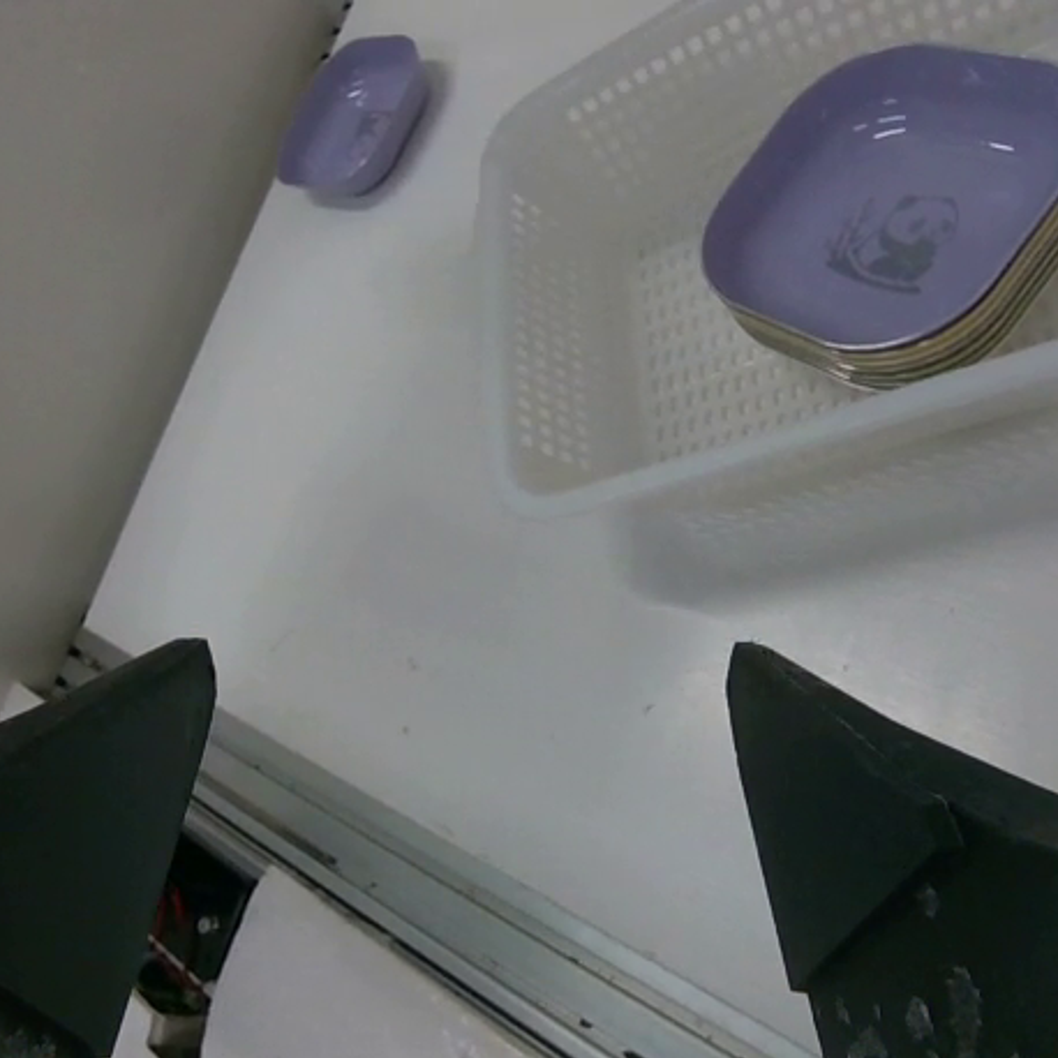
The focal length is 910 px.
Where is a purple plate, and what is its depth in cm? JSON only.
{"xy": [899, 185], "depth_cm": 40.8}
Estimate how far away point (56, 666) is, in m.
0.849
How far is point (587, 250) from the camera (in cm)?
54.8
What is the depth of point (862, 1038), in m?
0.093
